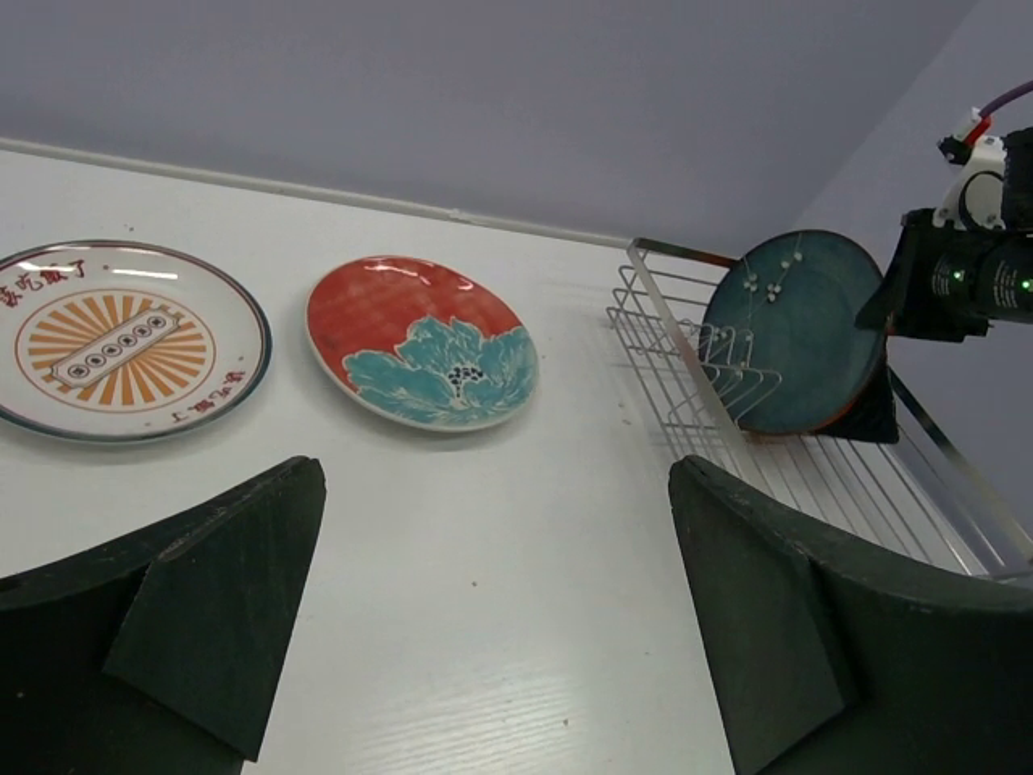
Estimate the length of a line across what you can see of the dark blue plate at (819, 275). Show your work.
True size ≈ 20.8 cm
Edge pixels: (785, 235), (799, 432)
Size in pixels = √((799 - 785)² + (432 - 235)²) = 197 px
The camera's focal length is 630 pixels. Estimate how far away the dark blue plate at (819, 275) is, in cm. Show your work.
Depth = focal length · true size / size in pixels = 630 · 20.8 / 197 = 66.5 cm
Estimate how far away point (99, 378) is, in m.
0.431
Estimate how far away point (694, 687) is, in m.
0.466
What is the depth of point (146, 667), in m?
0.081
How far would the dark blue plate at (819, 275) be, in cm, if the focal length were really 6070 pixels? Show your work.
Depth = focal length · true size / size in pixels = 6070 · 20.8 / 197 = 640.9 cm
